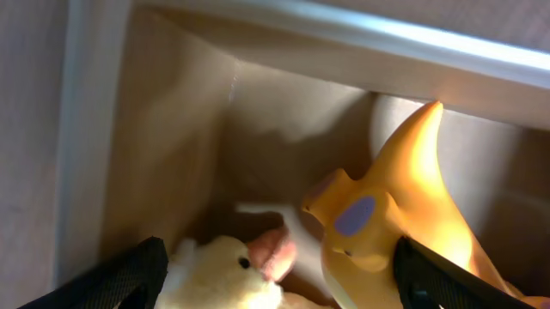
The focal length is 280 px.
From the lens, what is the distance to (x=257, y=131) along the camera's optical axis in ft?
0.483

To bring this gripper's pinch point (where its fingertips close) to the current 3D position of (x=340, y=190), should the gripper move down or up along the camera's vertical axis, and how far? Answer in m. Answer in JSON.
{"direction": "up", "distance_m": 0.019}

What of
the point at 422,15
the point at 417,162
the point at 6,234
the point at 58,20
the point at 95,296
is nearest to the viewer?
the point at 95,296

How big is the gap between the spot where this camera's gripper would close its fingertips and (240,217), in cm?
6.5

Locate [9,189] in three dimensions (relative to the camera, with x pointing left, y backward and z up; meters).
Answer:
(0.171, -0.177, -0.022)

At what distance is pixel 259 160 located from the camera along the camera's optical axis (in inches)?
5.90

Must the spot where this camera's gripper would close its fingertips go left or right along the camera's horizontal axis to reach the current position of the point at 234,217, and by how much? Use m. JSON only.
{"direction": "left", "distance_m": 0.023}

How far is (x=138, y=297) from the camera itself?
3.25 inches

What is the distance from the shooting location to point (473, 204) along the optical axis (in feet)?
0.462

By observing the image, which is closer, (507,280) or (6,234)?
(507,280)

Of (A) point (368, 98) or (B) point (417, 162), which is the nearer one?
(B) point (417, 162)

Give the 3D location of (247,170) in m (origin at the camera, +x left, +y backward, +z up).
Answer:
(0.016, -0.152, -0.008)

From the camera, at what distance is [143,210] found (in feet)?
0.316

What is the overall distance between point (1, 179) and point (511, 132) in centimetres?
29.3

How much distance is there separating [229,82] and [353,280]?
0.342ft

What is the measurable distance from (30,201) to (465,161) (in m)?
0.255

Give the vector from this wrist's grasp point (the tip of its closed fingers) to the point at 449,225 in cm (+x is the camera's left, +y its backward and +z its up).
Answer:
(-6.1, -0.1, 0.9)

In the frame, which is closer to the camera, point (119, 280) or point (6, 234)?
point (119, 280)

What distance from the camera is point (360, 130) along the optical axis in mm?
141

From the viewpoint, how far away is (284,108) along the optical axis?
0.144 metres

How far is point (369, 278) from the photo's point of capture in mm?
92

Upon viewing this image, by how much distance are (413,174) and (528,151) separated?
0.255ft

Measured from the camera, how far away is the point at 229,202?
0.156 metres

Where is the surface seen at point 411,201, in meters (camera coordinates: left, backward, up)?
(-0.047, -0.099, -0.016)

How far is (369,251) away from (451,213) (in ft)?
0.116

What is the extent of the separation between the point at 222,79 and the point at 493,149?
0.445 feet

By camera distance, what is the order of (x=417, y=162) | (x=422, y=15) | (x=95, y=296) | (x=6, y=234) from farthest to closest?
(x=6, y=234)
(x=422, y=15)
(x=417, y=162)
(x=95, y=296)
